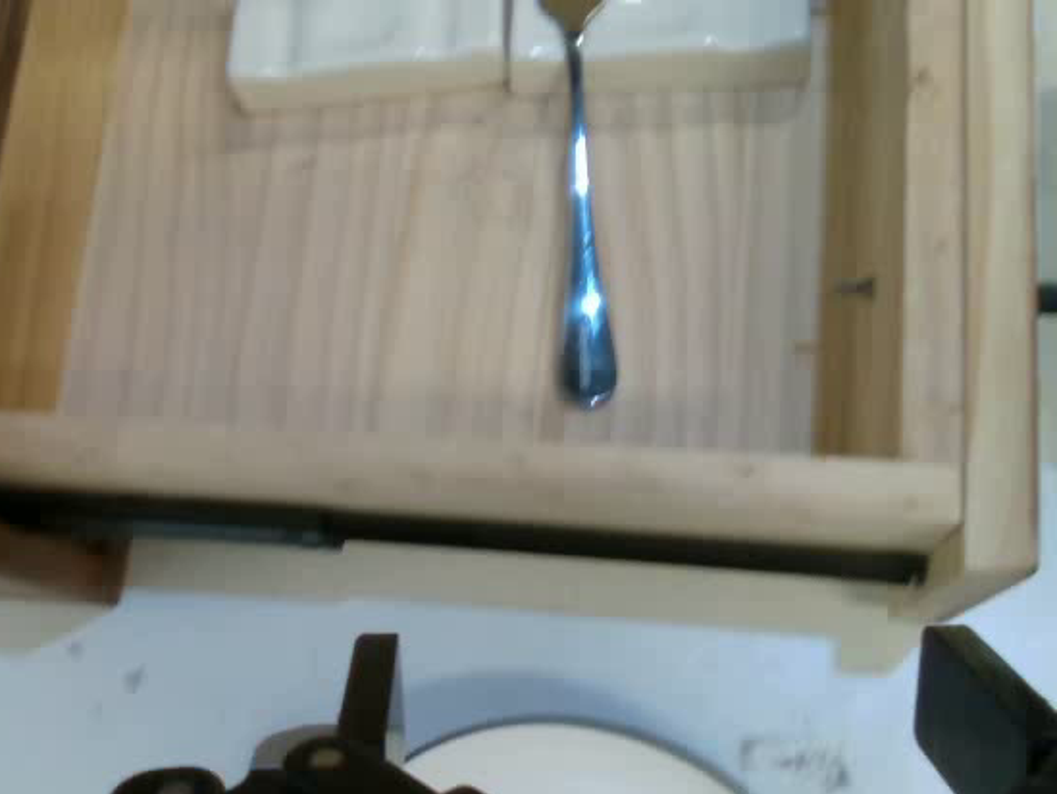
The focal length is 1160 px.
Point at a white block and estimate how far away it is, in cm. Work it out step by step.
Location: (301, 52)
Edges: (232, 55), (503, 55)
Size in the image = 503 - 232 = 271 px
True size ≈ 10.3 cm
Distance = focal length × true size / size in the image = 1160 × 10.3 / 271 = 44.1 cm
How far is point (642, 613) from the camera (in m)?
0.409
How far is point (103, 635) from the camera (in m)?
0.446
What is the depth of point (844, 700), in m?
0.390
